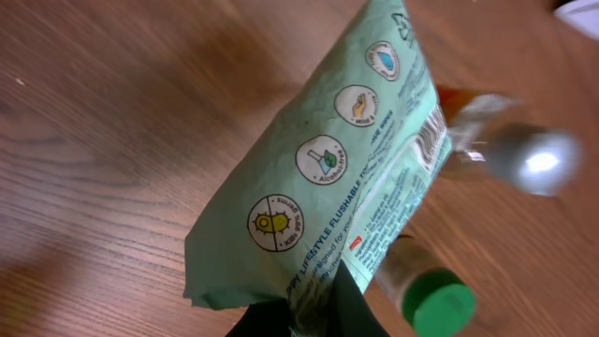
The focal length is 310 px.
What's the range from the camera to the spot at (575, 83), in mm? Estimated at 336 mm.
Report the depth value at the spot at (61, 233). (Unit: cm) That's 25.0 cm.
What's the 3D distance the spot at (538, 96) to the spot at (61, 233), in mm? The distance is about 485 mm.
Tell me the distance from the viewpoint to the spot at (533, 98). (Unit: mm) The camera is 328 mm from the spot at (533, 98).
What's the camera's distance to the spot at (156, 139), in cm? Around 24.5 cm.
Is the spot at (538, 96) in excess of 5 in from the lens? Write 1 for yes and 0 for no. 1
